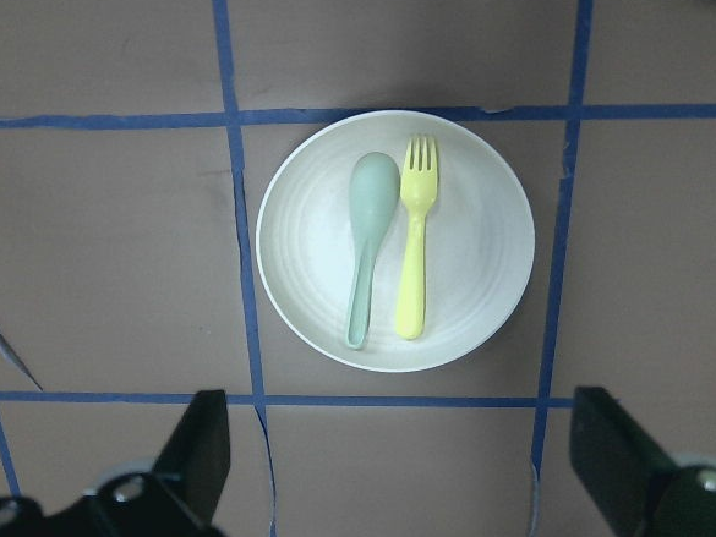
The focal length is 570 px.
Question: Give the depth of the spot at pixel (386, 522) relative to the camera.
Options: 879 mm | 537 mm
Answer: 537 mm

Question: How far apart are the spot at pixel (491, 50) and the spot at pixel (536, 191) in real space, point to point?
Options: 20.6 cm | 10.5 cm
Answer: 10.5 cm

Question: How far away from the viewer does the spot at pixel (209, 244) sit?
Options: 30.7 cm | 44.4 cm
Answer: 44.4 cm

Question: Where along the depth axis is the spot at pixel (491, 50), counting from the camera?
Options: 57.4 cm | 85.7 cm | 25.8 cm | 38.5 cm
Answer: 38.5 cm

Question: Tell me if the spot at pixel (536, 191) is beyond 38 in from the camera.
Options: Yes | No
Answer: No

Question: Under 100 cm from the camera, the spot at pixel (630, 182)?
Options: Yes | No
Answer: Yes

